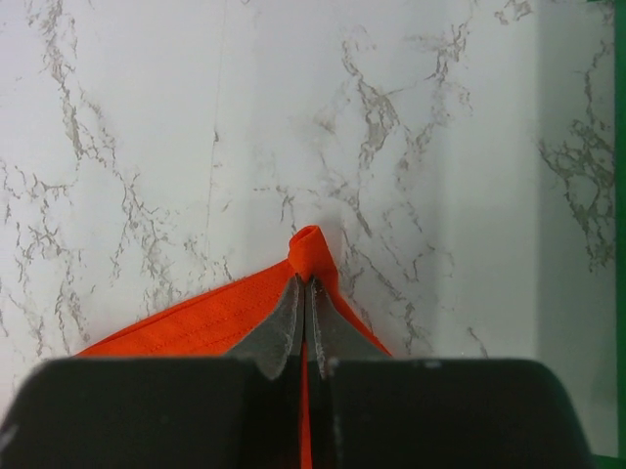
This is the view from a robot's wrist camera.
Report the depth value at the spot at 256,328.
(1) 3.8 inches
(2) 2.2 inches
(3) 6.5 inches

1

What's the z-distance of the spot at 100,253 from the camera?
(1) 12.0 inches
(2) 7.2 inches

2

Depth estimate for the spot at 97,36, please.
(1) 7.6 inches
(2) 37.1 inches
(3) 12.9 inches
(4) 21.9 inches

1

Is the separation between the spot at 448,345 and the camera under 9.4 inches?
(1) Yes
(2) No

1

